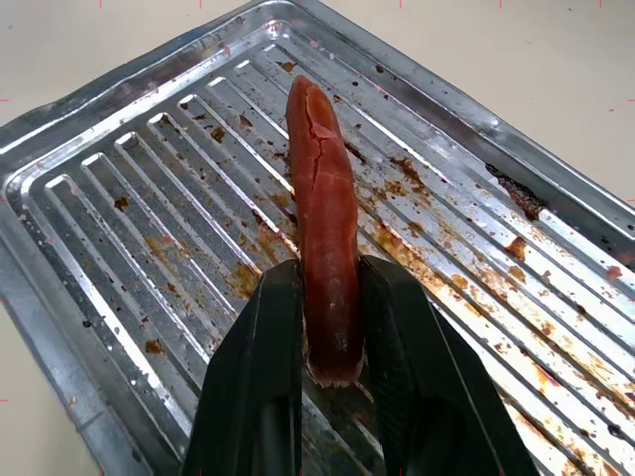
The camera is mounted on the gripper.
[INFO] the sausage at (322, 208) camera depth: 10.6 cm.
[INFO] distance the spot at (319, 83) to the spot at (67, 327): 12.4 cm.
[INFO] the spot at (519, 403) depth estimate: 10.8 cm.
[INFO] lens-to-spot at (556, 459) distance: 10.2 cm.
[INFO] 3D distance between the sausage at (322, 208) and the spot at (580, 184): 9.2 cm.
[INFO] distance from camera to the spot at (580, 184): 13.1 cm.
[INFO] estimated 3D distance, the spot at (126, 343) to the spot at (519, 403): 11.3 cm.
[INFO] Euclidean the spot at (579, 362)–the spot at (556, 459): 2.8 cm.
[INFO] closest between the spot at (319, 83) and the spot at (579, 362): The spot at (579, 362).
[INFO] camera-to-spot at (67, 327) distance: 11.3 cm.
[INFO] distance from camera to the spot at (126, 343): 11.4 cm.
